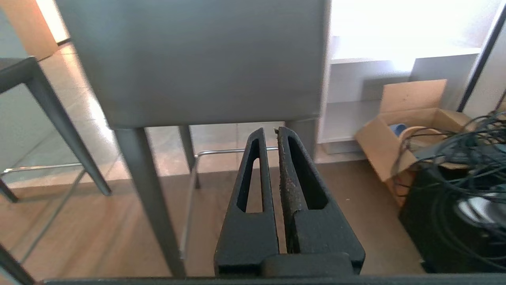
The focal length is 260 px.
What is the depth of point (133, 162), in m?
0.476
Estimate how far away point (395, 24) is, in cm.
108.7
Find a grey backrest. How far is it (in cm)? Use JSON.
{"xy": [192, 61], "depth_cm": 36.5}
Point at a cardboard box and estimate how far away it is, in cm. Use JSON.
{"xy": [410, 100], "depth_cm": 97.4}
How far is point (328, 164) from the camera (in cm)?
110.6
